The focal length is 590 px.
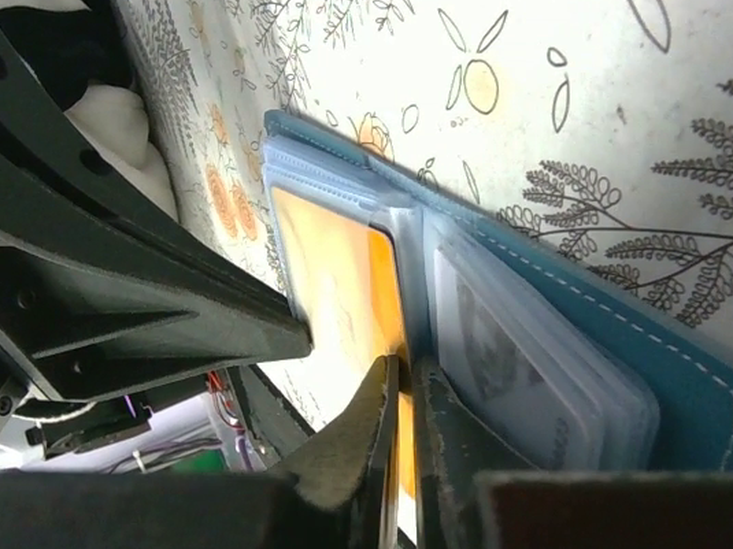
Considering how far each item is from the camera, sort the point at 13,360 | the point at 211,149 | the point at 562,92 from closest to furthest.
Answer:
1. the point at 562,92
2. the point at 13,360
3. the point at 211,149

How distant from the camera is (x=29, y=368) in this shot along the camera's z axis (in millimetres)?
182

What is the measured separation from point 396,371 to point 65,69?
31.8 cm

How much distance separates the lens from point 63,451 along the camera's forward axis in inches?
18.23

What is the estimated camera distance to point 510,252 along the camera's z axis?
0.108m

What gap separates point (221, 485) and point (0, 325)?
16.2cm

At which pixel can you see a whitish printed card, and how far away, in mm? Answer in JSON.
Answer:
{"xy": [496, 355], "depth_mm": 113}

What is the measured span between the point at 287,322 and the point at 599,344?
0.356 ft

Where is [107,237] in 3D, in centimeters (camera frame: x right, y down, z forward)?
(-6.9, -1.0, 16.5)

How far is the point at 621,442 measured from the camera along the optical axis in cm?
9.1

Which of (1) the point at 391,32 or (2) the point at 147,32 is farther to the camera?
(2) the point at 147,32

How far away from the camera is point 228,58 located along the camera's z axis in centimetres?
22.1

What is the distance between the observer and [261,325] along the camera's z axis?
180mm

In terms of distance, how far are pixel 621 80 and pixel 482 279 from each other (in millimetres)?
46

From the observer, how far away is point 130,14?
349mm

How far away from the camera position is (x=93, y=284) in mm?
173

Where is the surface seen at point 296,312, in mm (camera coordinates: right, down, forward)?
(-22, 12, 189)

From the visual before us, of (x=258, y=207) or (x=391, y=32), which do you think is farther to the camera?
(x=258, y=207)
